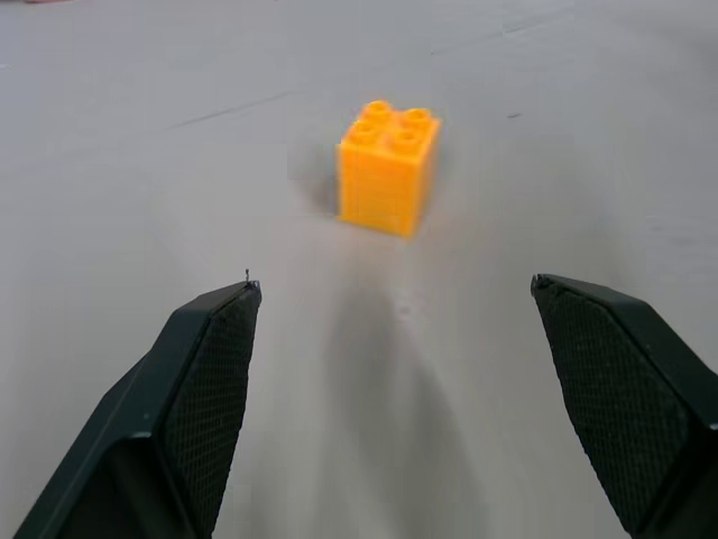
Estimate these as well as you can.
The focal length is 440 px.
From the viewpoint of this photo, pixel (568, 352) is 8.7cm away.
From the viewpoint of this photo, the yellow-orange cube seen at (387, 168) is 16.5cm away.
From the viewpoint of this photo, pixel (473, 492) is 12.5cm away.
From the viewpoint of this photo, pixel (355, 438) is 13.6cm away.
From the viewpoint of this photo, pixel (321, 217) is 19.6cm away.
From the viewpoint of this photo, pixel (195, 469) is 6.4cm away.
